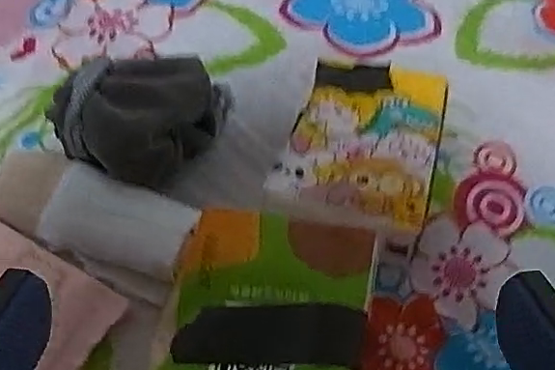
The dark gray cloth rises 37 millimetres from the tabletop.
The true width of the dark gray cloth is 59 millimetres.
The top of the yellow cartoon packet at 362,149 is 26 millimetres above the tabletop.
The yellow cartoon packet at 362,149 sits 194 millimetres from the camera.
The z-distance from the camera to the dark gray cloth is 199 millimetres.
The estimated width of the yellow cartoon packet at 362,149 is 50 millimetres.
